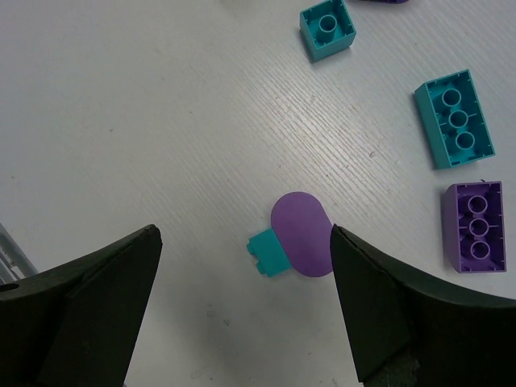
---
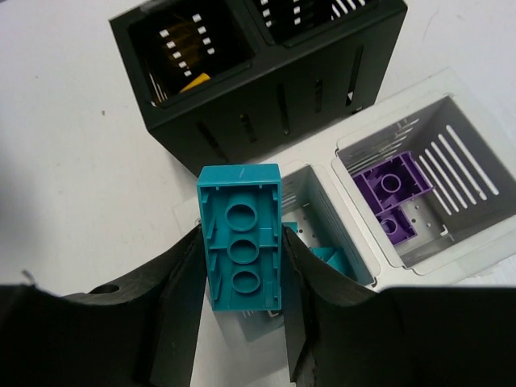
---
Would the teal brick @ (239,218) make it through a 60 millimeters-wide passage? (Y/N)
Y.

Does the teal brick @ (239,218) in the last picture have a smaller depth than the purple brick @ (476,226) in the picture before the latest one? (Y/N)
Y.

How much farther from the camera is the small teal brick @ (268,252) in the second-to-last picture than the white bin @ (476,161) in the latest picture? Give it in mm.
39 millimeters.

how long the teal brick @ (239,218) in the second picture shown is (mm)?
63 millimeters.

